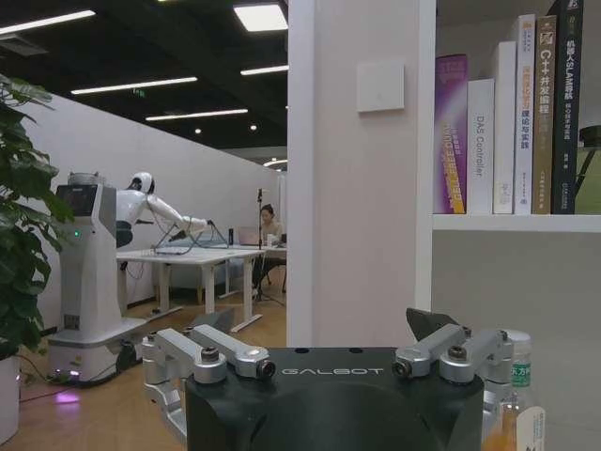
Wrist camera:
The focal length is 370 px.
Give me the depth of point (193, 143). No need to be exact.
Around 17 feet.

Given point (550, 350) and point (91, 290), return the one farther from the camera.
Point (91, 290).

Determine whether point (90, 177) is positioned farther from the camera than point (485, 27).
Yes.

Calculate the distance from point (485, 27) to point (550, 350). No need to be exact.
Around 2 feet.

